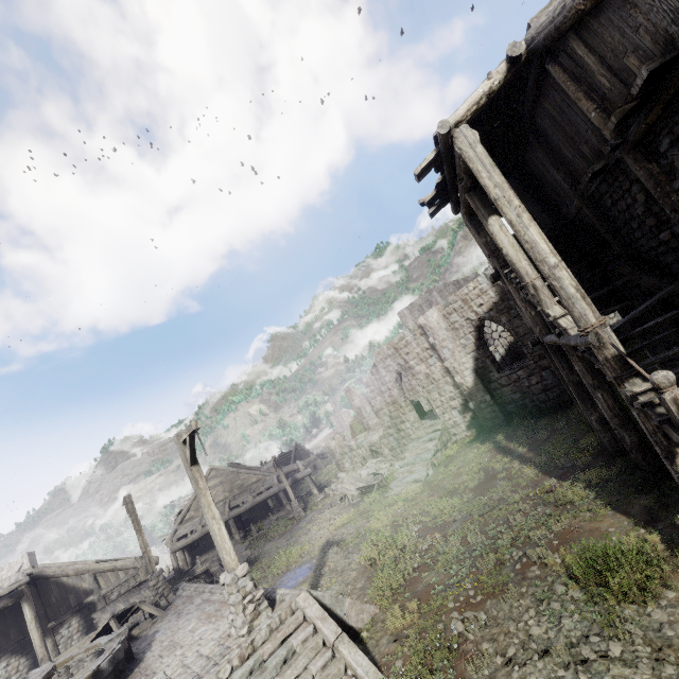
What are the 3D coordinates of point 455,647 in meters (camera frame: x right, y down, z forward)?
(2.09, 5.54, 6.10)

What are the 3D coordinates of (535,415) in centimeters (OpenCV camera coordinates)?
(990, 384, 1717)

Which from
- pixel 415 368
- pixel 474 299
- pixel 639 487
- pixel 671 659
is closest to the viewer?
pixel 671 659

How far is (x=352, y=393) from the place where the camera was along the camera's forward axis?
32.6 m

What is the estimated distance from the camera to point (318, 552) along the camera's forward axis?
15469 millimetres

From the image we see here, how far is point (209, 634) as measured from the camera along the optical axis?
8.62 m

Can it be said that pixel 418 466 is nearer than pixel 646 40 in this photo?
No

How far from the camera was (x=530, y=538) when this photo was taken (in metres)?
8.14

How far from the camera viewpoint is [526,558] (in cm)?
767

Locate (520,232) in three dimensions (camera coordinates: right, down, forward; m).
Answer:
(3.73, -2.20, 7.00)

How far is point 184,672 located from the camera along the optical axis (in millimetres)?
7395

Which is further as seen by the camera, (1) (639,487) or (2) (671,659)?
(1) (639,487)

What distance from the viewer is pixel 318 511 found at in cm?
2358

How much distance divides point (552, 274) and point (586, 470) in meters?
6.59

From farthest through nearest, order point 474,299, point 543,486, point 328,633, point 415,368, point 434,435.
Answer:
1. point 415,368
2. point 434,435
3. point 474,299
4. point 543,486
5. point 328,633

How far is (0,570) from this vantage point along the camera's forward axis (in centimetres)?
3431

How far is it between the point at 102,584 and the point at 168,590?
929cm

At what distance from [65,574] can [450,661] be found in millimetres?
23410

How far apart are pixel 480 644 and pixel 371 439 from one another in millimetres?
18894

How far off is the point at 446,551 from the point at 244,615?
5.47 m

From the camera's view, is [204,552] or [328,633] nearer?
[328,633]

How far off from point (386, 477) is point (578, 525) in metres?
14.9

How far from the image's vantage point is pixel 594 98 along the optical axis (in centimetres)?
635
